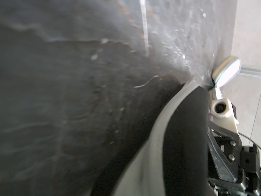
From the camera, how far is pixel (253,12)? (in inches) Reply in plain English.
Relative to the camera, pixel (253,12) sits at a depth of 17.0 inches.

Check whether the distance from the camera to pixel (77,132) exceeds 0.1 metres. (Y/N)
N

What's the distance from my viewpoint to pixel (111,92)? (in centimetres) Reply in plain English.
From the viewpoint of this photo, pixel (111,92) is 8.5 centimetres away.

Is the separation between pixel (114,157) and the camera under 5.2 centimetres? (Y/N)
N

